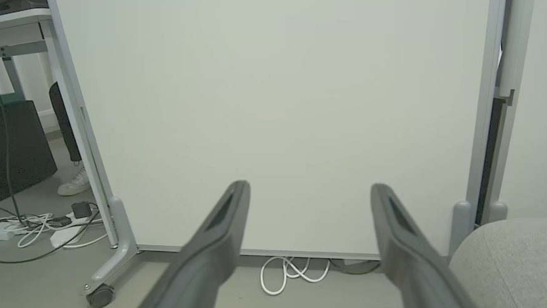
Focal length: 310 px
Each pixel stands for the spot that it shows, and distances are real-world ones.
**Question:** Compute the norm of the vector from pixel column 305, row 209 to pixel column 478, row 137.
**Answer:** About 44.5 cm.

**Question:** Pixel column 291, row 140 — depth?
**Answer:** Roughly 74.0 cm from the viewpoint.

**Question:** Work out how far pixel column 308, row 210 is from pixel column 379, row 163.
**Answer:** roughly 22.3 cm

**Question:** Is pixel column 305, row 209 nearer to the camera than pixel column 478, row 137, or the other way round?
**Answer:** That would be pixel column 478, row 137.

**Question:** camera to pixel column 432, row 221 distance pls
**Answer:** Its depth is about 71.0 cm.

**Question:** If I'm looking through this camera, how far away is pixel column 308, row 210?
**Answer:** It's about 79.1 cm away.

